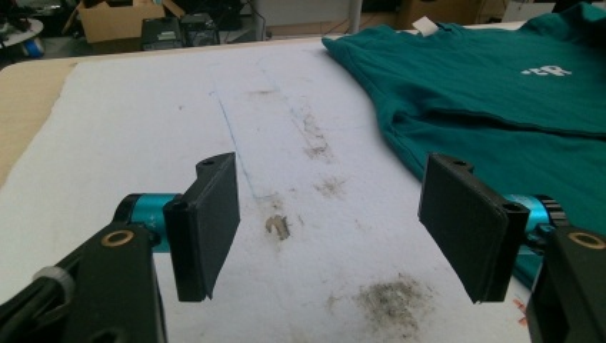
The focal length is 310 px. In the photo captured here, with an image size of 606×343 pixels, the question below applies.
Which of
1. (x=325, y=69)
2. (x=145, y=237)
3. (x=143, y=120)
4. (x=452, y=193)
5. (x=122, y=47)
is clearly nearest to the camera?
(x=145, y=237)

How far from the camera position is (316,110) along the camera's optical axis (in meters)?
0.258

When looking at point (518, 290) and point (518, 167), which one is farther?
point (518, 167)

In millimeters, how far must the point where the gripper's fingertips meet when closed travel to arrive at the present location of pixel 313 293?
50

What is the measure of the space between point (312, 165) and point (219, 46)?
25.5cm

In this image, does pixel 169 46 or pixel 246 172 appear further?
pixel 169 46

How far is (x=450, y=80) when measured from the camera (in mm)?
302

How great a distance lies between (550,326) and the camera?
0.066 metres

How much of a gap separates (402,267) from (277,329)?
2.50 inches

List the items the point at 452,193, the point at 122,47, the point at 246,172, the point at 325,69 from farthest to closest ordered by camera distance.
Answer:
the point at 122,47 → the point at 325,69 → the point at 246,172 → the point at 452,193

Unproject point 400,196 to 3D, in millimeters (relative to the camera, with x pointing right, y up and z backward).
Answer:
(58, -15, -183)

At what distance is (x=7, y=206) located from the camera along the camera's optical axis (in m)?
0.169

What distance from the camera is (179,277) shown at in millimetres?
75

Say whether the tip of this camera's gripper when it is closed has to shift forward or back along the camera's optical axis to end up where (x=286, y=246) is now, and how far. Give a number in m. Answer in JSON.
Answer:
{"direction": "forward", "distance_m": 0.040}

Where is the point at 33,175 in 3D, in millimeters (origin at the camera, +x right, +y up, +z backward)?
(-165, -2, -189)

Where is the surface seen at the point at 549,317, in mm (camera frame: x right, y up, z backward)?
(54, -32, -67)

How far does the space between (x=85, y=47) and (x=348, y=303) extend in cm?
262.4

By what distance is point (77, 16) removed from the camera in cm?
206.2

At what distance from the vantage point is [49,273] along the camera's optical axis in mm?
63

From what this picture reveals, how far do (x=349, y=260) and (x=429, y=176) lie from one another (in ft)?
0.209

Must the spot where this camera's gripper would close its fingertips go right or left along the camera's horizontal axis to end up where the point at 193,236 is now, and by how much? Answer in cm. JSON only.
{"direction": "left", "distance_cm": 3.5}

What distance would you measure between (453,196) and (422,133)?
0.471 feet

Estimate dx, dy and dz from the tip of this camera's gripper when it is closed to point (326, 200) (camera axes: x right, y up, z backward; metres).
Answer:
(0.004, -0.009, -0.065)

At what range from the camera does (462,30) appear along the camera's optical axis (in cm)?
43.6

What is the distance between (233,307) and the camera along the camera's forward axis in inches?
5.06

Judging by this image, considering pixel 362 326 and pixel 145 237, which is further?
pixel 362 326

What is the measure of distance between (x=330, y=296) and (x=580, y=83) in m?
0.352
